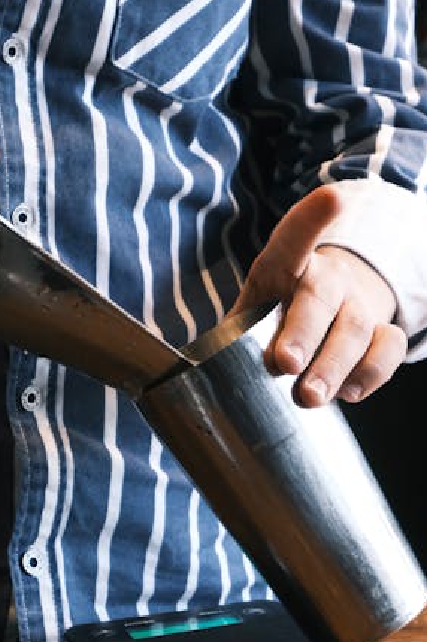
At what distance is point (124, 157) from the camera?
49.0 inches

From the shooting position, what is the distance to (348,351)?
997 mm

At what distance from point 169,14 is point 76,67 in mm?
91

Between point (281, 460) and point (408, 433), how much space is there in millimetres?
1766

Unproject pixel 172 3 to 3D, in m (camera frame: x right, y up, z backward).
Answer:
(-0.03, 0.24, -1.27)

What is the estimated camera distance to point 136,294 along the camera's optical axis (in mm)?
1270

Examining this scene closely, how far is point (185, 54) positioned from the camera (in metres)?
1.28

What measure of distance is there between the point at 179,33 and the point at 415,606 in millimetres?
550

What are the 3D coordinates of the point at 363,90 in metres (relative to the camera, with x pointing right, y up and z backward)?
(0.12, 0.19, -1.35)

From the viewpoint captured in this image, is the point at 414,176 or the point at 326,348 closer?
the point at 326,348

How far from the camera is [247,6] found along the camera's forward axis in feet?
4.39

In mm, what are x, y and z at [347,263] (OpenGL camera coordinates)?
(89, 38, -1084)

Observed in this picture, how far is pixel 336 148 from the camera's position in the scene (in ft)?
4.43

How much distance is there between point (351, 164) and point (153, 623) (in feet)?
1.33

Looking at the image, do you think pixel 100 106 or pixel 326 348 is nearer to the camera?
pixel 326 348

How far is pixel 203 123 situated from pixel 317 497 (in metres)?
0.53

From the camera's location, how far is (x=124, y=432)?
1.26m

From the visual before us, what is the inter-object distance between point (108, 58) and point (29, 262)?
0.46 meters

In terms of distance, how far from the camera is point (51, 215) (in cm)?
122

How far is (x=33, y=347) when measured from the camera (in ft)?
2.79
